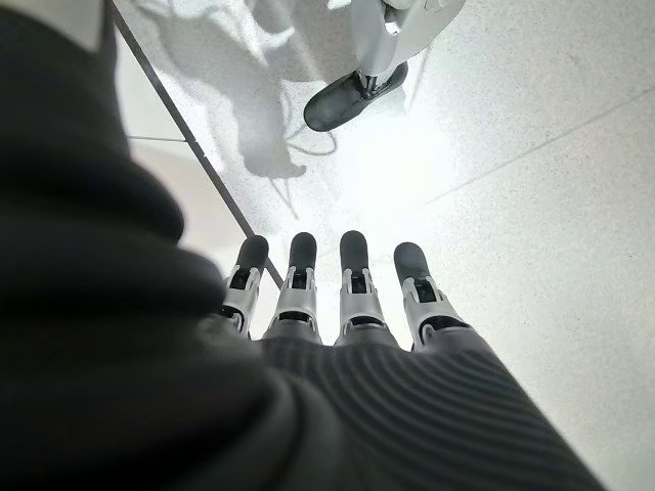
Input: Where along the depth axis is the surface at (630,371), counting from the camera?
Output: 55.0 centimetres.
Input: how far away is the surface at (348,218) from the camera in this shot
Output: 56.3 centimetres.
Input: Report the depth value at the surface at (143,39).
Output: 52.2 centimetres.
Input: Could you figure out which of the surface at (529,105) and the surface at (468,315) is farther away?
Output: The surface at (468,315).
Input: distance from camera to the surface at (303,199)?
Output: 56.5 centimetres.
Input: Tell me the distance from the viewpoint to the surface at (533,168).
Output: 49.3 centimetres.
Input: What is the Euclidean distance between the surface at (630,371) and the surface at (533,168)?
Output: 44.2 centimetres.
